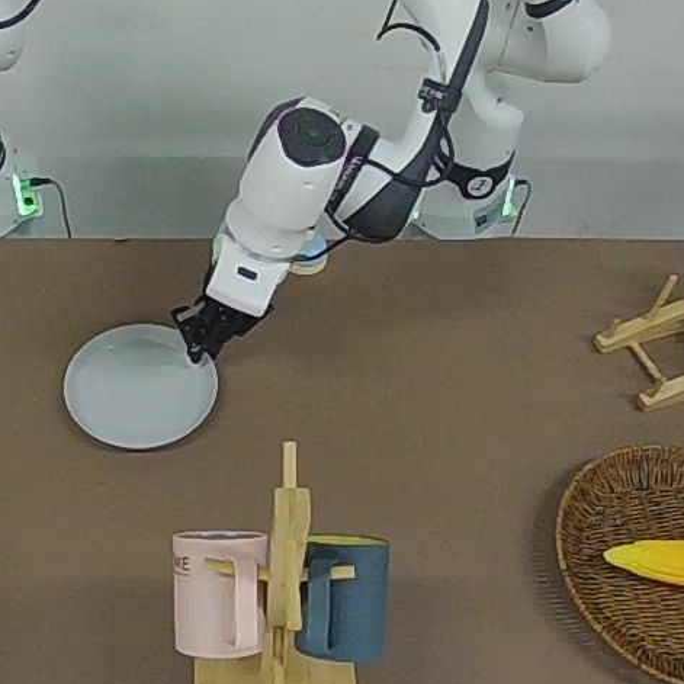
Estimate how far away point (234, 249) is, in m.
0.925
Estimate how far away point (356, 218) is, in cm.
93.7
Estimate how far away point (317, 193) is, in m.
0.856
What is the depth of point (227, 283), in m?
0.913
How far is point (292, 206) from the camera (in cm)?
86.2
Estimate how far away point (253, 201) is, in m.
0.876
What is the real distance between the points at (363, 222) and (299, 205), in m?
0.106
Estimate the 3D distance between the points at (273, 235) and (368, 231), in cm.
11.3
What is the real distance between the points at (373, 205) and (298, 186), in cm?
11.3
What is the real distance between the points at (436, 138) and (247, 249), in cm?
22.2
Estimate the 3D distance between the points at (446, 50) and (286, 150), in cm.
19.7
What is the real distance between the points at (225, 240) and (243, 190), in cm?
6.2
